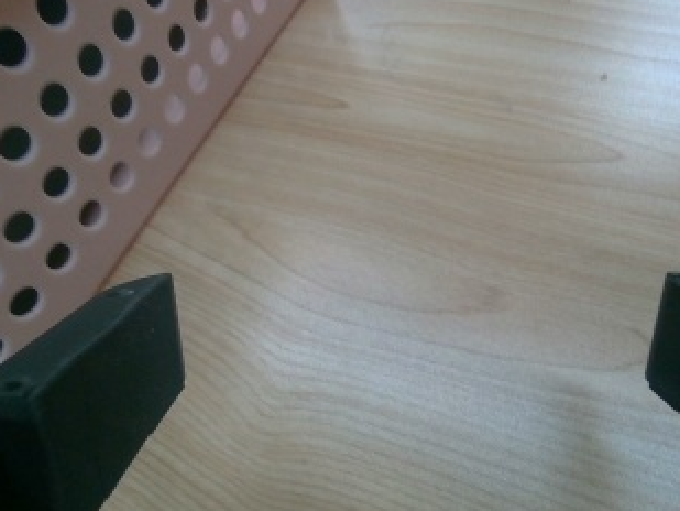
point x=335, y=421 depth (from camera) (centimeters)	12.9
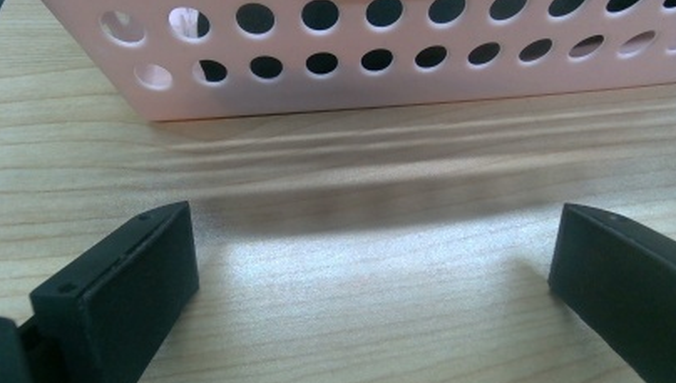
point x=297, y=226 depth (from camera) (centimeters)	13.1
